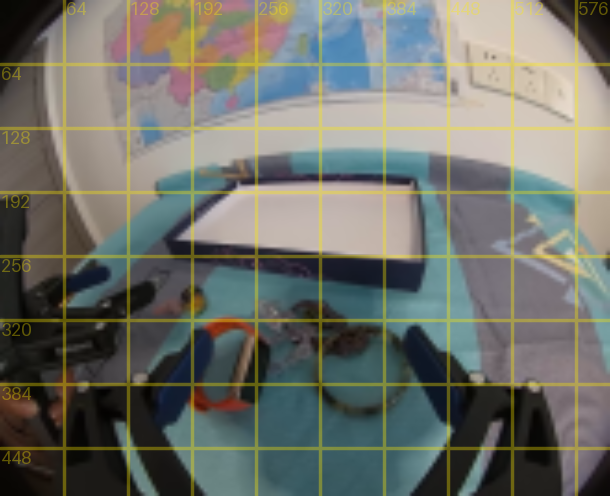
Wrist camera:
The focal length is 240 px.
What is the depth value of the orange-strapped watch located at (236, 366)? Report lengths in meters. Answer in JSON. {"answer_m": 0.123}
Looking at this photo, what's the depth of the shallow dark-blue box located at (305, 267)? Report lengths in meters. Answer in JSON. {"answer_m": 0.201}
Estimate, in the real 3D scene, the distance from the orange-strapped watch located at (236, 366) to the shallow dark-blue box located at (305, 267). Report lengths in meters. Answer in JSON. {"answer_m": 0.104}
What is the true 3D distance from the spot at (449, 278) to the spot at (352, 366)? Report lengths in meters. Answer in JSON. {"answer_m": 0.118}
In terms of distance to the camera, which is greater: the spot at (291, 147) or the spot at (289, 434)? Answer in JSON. {"answer": "spot at (291, 147)"}
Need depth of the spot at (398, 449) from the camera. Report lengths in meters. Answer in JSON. {"answer_m": 0.091}
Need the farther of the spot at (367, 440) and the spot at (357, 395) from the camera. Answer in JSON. {"answer": "spot at (357, 395)"}
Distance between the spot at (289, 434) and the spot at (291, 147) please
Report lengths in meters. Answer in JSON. {"answer_m": 0.450}
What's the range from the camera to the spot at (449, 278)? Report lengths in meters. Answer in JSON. {"answer_m": 0.180}
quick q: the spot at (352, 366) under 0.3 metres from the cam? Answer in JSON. {"answer": true}
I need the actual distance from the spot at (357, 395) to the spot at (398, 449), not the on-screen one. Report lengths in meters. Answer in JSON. {"answer_m": 0.044}
